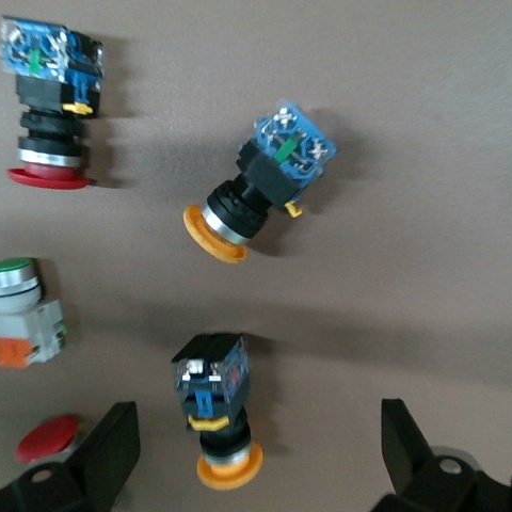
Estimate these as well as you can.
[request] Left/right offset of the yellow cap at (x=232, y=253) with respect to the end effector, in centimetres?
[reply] Left: 1.6cm.
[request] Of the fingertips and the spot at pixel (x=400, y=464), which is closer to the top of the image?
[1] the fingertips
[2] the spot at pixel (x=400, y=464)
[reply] [1]
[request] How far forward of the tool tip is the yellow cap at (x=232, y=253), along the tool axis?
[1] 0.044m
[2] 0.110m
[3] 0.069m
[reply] [1]
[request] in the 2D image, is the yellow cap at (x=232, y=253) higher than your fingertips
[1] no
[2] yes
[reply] [2]
